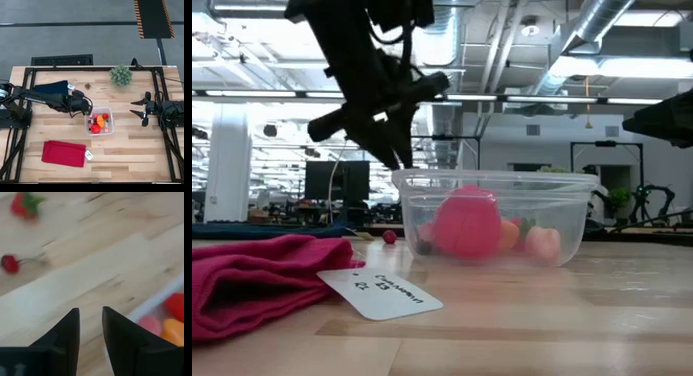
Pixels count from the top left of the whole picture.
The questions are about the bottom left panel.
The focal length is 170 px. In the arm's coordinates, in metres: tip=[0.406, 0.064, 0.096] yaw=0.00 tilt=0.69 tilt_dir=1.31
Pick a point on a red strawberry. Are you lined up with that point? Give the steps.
Red strawberry: pixel (23, 203)
Where the gripper would land if lowered vertically: (67, 325)
Offset right in the image ≈ -0.062 m
Offset up in the image ≈ 0.143 m
Image right, in the arm's axes = (cos(yaw), sin(yaw)) = (cos(0.00), sin(0.00)) = (1.000, 0.000)
Image up, in the arm's axes = (-sin(yaw), cos(yaw)) = (0.000, 1.000)
Move = offset right × image right + offset up × image up = -0.062 × (1.000, 0.000) + 0.143 × (0.000, 1.000) = (-0.062, 0.143) m
New position = tip + move = (0.406, 0.064) + (-0.062, 0.143) = (0.344, 0.207) m
Distance to move = √((-0.062)² + 0.143²) = 0.156 m
Lined up (within 0.02 m)? 0.156 ≥ 0.02, so no
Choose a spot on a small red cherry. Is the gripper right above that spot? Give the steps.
Small red cherry: pixel (10, 263)
Where the gripper would land if lowered vertically: (67, 325)
Offset right in the image ≈ -0.071 m
Offset up in the image ≈ 0.069 m
Image right, in the arm's axes = (cos(yaw), sin(yaw)) = (cos(0.00), sin(0.00)) = (1.000, 0.000)
Image up, in the arm's axes = (-sin(yaw), cos(yaw)) = (0.000, 1.000)
Move = offset right × image right + offset up × image up = -0.071 × (1.000, 0.000) + 0.069 × (0.000, 1.000) = (-0.071, 0.069) m
New position = tip + move = (0.406, 0.064) + (-0.071, 0.069) = (0.335, 0.133) m
Distance to move = √((-0.071)² + 0.069²) = 0.099 m
Lined up (within 0.02 m)? 0.099 ≥ 0.02, so no
